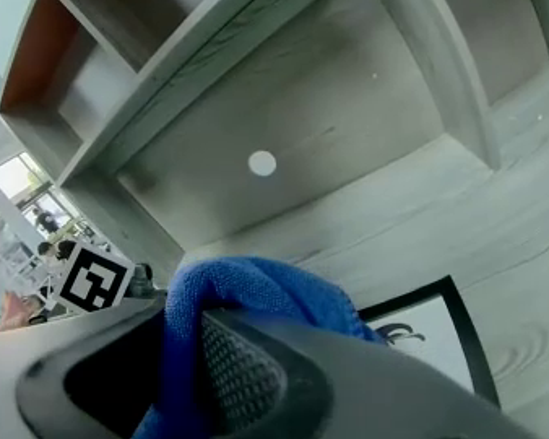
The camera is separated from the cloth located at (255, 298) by 10 cm.
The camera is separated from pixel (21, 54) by 19 cm.
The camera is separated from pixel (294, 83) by 35 cm.
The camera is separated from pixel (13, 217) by 230 cm.
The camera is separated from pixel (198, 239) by 59 cm.
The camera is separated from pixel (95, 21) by 18 cm.
